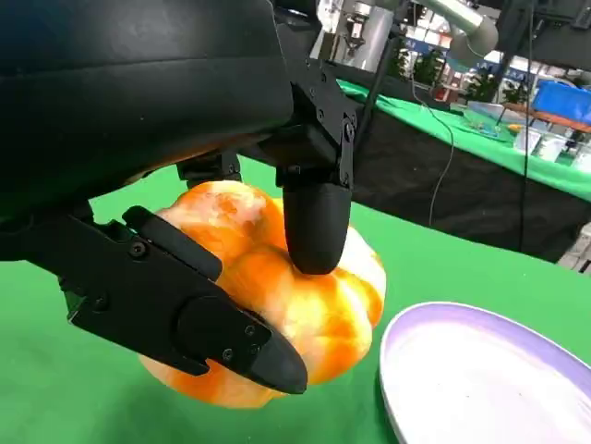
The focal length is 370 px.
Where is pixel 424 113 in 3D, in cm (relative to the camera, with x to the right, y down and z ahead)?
(33.2, -29.6, 97.2)

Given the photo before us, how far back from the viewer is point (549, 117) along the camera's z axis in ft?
3.081

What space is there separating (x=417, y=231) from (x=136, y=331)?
0.461 meters

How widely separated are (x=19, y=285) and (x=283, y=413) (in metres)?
0.194

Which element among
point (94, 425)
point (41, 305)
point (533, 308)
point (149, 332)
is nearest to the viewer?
point (149, 332)

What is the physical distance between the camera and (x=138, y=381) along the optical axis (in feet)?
0.664

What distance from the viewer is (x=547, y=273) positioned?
1.568ft

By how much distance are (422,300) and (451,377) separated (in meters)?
0.094

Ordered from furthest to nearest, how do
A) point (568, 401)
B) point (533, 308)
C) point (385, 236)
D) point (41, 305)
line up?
point (385, 236), point (533, 308), point (568, 401), point (41, 305)

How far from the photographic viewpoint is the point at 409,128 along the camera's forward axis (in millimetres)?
898

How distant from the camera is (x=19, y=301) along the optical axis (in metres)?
0.231

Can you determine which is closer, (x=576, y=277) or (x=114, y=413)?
(x=114, y=413)

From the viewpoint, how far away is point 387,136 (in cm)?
92.1

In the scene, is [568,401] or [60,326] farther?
[568,401]

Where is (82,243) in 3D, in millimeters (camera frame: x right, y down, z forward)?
(-45, 4, 75)

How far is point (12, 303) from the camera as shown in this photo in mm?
227

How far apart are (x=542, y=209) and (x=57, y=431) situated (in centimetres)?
102.0

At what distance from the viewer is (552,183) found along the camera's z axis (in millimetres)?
854

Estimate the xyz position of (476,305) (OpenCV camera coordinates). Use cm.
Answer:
(17.7, 8.3, 36.4)

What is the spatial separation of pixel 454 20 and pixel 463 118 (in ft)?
1.741

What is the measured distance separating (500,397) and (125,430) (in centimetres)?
24.5

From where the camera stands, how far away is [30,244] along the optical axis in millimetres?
70

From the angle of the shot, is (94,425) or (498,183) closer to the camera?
(94,425)
